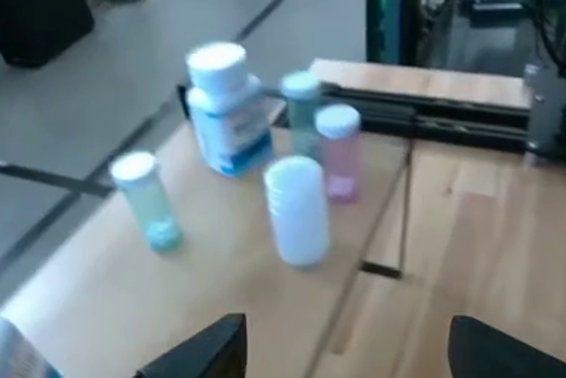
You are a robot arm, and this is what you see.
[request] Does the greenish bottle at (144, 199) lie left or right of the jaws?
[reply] Confirmed: left.
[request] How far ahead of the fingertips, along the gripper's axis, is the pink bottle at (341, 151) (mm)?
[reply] Around 212 millimeters to go.
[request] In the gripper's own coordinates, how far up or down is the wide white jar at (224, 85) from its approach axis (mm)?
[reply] Go 52 millimeters up.
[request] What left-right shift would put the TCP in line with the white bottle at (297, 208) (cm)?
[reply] 2.0 centimeters left, approximately.
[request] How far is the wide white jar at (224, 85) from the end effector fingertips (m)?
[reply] My estimate: 0.260 meters.
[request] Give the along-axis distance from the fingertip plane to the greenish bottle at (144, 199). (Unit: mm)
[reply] Roughly 187 millimeters.
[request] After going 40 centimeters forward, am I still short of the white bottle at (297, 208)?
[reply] no
